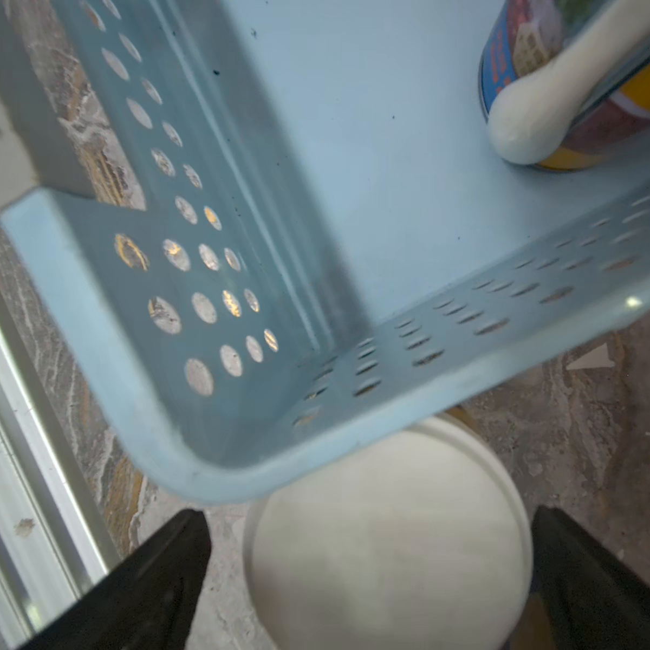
Lining my fingers up with the shallow plastic basket @ <391, 267> takes a sideways move of 5 mm right.
The distance between the lens and the shallow plastic basket @ <391, 267> is 146 mm.
